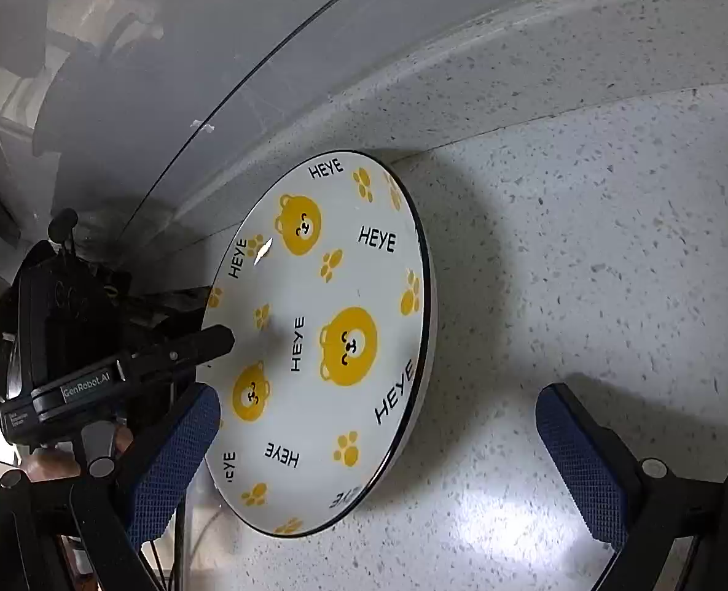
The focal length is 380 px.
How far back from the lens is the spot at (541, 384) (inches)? ~4.5 in.
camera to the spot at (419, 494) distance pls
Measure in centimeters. ~13.4 cm.
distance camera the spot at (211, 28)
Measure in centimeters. ~14.8 cm.
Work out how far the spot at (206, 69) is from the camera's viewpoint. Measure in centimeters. ~18.2 cm.
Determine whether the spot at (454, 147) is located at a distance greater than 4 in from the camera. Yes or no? Yes.
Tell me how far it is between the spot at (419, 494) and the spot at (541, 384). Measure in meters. ~0.065 m.
